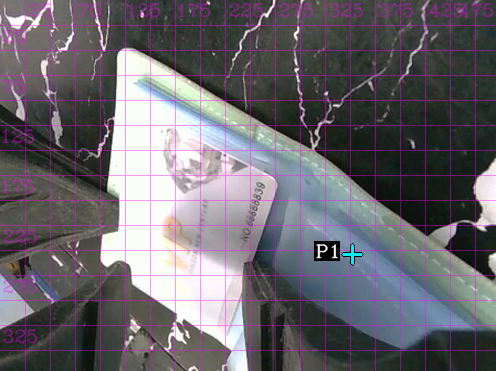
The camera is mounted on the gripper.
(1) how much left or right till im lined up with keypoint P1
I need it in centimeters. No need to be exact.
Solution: Right: 5 centimeters.
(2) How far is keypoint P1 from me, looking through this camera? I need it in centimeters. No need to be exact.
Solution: 11 centimeters.
